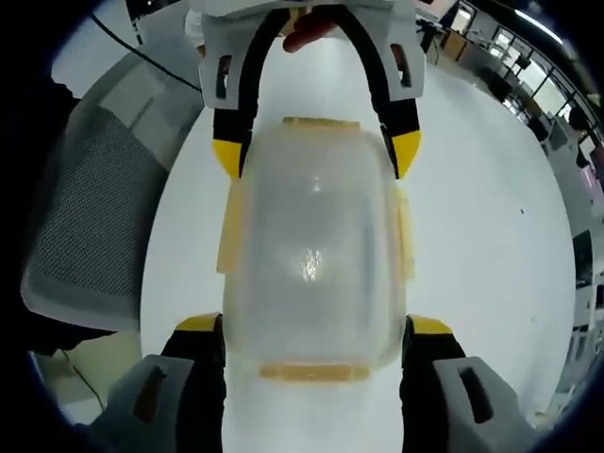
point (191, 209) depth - 19cm
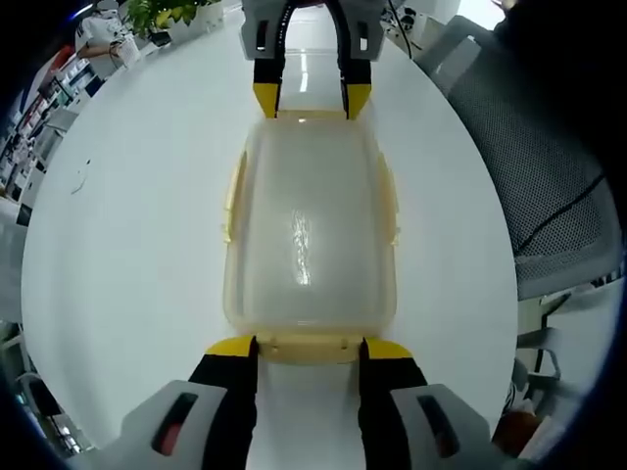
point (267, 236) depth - 14cm
